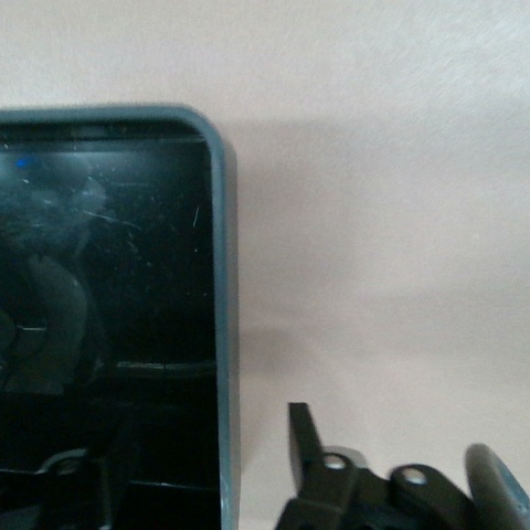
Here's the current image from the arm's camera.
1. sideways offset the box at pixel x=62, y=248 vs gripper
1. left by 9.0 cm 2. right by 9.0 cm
1
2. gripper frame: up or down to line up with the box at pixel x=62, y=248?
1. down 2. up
2
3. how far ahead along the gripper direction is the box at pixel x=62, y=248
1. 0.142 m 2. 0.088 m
2
